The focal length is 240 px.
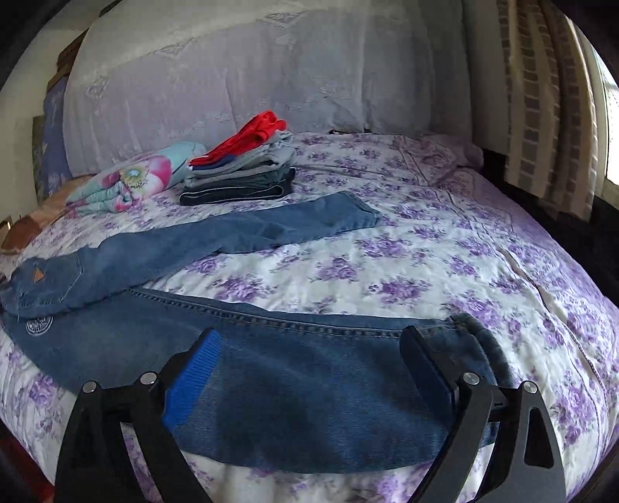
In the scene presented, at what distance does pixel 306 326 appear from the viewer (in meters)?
0.176

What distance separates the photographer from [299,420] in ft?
0.375

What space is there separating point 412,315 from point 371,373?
0.256ft

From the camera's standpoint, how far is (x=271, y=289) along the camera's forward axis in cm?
23.4

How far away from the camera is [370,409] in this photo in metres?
0.120

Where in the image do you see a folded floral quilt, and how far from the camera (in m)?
[132,182], 0.453 m

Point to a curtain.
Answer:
(542, 97)

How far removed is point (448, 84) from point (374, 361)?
0.947 meters

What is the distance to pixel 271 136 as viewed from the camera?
0.459 metres

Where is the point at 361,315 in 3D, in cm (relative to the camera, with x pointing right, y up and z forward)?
(4.2, -4.3, 19.2)

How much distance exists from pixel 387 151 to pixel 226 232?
593 millimetres

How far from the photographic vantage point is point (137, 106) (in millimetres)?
628

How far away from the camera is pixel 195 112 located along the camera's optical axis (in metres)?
0.694

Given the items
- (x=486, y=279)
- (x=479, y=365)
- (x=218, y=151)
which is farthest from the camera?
(x=218, y=151)

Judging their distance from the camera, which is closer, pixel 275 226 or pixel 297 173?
pixel 275 226

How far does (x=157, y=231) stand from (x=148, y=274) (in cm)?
10.9

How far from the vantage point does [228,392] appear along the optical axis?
0.126 m

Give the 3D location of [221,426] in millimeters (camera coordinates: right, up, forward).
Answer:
(-51, -92, 105)

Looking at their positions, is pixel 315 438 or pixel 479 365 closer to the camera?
pixel 315 438

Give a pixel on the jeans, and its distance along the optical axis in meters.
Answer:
(310, 387), 0.133 meters
